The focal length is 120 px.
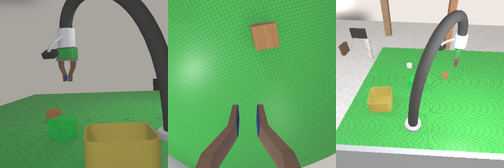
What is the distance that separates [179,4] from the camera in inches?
7.41

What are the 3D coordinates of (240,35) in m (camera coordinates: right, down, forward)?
(-0.022, -0.098, 0.240)

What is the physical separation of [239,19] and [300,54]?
0.155m

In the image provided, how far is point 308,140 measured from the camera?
482 millimetres

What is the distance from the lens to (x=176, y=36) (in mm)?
222

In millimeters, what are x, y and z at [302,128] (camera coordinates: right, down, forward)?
(191, 163, 420)

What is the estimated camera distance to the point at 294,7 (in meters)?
0.214

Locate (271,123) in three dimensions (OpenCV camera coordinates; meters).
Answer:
(0.065, 0.129, 0.387)

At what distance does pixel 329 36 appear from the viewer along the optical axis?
0.819 ft

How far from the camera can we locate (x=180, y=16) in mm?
202

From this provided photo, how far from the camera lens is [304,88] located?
0.323 m

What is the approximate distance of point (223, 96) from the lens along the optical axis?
12.39 inches

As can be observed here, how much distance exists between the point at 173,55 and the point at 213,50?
0.333 ft

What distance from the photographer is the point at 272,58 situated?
0.271 metres
